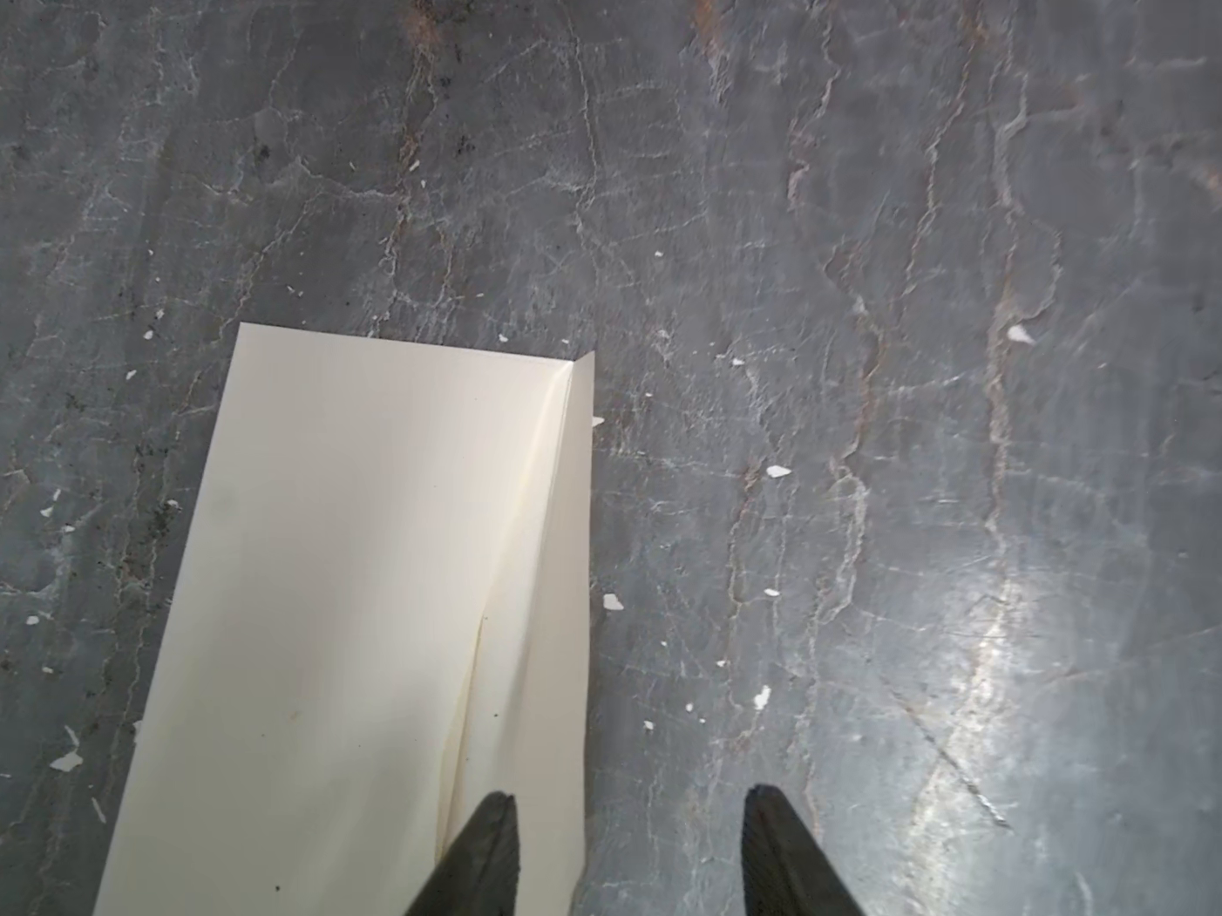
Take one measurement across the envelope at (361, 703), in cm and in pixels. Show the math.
True size ≈ 13.0 cm
Edges: (152, 684), (583, 725)
Apparent size = sqrt((583 - 152)^2 + (725 - 684)^2) = 433 px
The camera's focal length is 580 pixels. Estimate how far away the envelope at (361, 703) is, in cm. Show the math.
Distance = focal length * true size / apparent size = 580 * 13.0 / 433 = 17.4 cm
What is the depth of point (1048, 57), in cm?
18.3
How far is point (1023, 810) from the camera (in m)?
0.149
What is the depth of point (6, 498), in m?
0.188
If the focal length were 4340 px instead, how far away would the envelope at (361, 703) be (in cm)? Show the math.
Distance = focal length * true size / apparent size = 4340 * 13.0 / 433 = 130.3 cm
